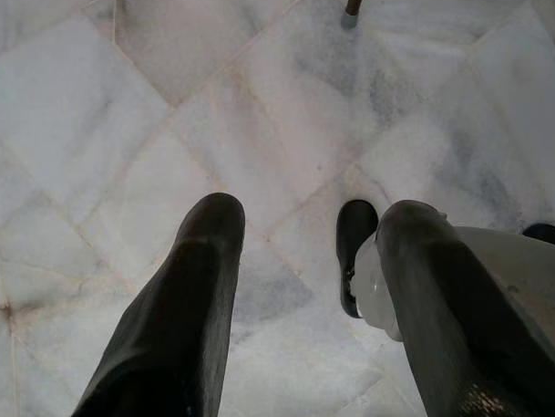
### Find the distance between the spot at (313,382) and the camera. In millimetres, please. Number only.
654

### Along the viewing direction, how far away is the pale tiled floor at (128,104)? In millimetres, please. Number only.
670

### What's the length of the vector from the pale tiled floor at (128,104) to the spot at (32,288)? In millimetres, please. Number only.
400

